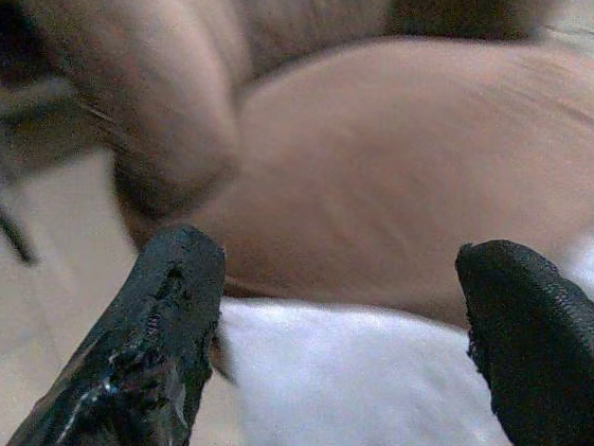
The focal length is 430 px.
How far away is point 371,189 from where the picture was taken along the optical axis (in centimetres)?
45.0

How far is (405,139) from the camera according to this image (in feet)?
1.623

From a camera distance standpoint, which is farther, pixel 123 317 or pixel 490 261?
pixel 490 261

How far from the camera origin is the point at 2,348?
33.10 inches

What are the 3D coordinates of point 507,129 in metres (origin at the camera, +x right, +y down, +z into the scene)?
(0.248, -0.110, 0.500)

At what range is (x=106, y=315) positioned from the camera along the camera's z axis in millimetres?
67

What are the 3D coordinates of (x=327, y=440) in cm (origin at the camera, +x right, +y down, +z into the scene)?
(2.5, 17.6, 35.1)

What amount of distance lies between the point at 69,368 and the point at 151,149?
0.377m

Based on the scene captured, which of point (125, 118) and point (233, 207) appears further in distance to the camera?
point (233, 207)

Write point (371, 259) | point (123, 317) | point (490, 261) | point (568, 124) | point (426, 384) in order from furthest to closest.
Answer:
1. point (568, 124)
2. point (371, 259)
3. point (426, 384)
4. point (490, 261)
5. point (123, 317)

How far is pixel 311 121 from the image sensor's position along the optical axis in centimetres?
56.1

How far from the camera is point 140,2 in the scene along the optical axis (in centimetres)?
38.1

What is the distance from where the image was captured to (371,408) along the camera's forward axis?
34.1cm

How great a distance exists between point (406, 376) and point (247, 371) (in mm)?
132

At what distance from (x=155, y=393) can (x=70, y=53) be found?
37.4 cm

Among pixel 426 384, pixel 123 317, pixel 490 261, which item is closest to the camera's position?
pixel 123 317

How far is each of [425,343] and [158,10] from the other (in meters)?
0.379

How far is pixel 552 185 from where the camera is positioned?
1.482 ft

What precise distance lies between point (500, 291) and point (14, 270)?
3.617 ft

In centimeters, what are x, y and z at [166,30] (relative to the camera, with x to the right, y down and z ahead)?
(-12.0, -17.8, 39.9)

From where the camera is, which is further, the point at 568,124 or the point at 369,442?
the point at 568,124

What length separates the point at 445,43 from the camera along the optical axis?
78.9 cm

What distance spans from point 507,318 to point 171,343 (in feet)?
0.200
